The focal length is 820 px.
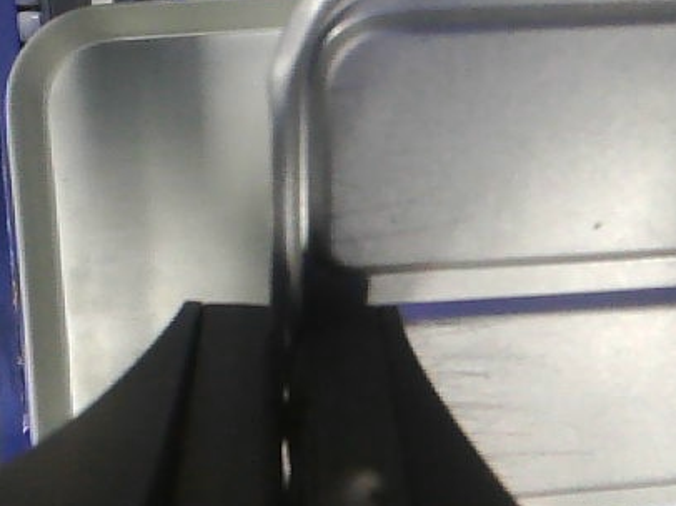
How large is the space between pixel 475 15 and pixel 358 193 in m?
0.033

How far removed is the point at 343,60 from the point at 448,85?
0.058ft

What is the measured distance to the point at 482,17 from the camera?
0.130 meters

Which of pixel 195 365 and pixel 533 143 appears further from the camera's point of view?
pixel 533 143

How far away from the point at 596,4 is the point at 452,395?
8.3cm

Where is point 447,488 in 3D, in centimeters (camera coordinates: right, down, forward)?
(1.0, 2.2, 8.0)

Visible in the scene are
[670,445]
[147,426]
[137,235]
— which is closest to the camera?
[147,426]

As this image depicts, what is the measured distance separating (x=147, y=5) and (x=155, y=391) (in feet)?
0.713

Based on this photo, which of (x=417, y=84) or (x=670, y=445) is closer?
(x=417, y=84)

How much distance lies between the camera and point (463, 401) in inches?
6.99

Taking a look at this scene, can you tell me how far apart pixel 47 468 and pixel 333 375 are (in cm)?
3.5

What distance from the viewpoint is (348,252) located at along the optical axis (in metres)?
0.133

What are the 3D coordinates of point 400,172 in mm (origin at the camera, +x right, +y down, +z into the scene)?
(10, -13, 134)

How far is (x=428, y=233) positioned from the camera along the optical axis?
0.138 m

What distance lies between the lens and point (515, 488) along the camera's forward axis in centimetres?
18.3

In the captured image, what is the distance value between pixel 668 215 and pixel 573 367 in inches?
1.55

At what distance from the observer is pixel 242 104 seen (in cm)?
29.2

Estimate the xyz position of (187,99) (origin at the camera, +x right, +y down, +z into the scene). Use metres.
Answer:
(-0.054, -0.055, 0.287)

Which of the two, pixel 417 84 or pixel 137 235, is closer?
pixel 417 84

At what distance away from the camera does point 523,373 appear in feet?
0.579

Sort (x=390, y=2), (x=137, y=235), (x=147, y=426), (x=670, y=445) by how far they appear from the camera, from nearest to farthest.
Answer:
(x=147, y=426), (x=390, y=2), (x=670, y=445), (x=137, y=235)

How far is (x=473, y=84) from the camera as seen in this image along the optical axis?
0.134m

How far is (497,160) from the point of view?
0.140 metres
